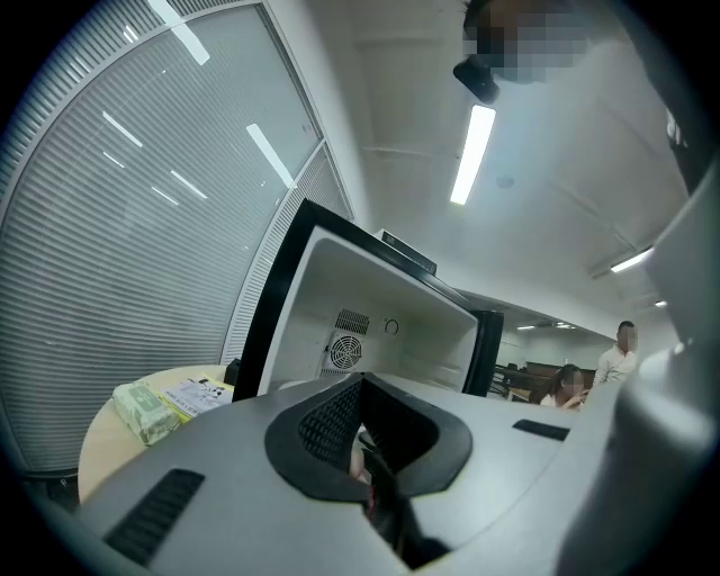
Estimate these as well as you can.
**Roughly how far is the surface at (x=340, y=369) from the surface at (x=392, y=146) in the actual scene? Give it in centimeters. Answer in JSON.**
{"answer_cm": 262.3}

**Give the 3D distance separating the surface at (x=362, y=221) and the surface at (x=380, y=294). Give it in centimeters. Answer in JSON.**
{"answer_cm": 240.8}

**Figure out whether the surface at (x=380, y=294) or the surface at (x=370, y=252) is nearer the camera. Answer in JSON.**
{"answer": "surface at (x=370, y=252)"}

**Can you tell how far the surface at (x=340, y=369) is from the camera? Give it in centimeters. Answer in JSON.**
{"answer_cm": 38.4}

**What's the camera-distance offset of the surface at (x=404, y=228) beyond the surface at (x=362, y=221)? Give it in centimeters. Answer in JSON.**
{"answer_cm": 54.2}

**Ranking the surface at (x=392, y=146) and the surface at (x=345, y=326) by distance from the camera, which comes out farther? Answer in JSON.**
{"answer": "surface at (x=392, y=146)"}

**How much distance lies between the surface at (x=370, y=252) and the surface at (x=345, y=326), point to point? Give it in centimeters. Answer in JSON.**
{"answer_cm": 25.2}

